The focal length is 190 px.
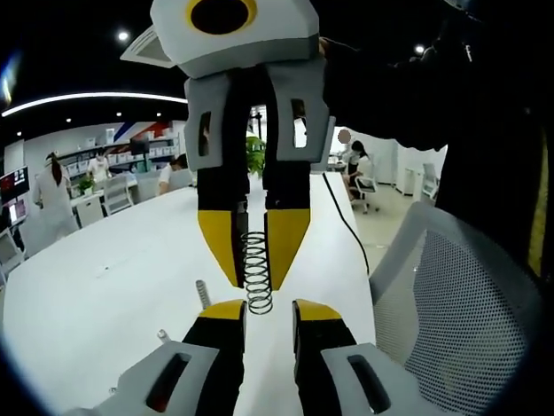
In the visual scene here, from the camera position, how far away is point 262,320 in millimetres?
235

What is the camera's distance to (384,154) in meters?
4.526

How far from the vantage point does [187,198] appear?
1.010m

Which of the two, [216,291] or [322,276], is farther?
[322,276]

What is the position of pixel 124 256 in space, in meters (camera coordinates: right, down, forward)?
(-0.424, 0.132, 0.380)

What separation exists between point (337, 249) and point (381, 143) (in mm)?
5275

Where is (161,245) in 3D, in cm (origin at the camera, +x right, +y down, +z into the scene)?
(-32.9, 10.4, 45.6)

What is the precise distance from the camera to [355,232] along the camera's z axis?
0.503 m

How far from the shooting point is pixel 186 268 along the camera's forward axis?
0.358 metres

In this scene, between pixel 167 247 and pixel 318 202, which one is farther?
pixel 318 202

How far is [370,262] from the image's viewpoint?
1653 mm

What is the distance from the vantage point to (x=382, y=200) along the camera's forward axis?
360.3 centimetres

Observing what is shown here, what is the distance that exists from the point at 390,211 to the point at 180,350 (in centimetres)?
361.9

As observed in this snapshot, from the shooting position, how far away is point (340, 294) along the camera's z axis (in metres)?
0.279

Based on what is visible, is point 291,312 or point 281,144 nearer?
point 281,144

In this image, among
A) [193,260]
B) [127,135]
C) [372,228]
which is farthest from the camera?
[127,135]

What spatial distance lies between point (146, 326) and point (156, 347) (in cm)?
4.7

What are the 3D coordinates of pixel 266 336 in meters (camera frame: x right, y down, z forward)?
(-0.014, 0.171, 0.207)

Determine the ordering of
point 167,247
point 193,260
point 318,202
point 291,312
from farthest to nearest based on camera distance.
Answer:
point 318,202 → point 167,247 → point 193,260 → point 291,312

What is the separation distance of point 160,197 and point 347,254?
3.862 ft

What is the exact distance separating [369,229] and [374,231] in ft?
0.270

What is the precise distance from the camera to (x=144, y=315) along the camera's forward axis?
0.700 feet

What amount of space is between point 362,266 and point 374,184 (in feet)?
9.073
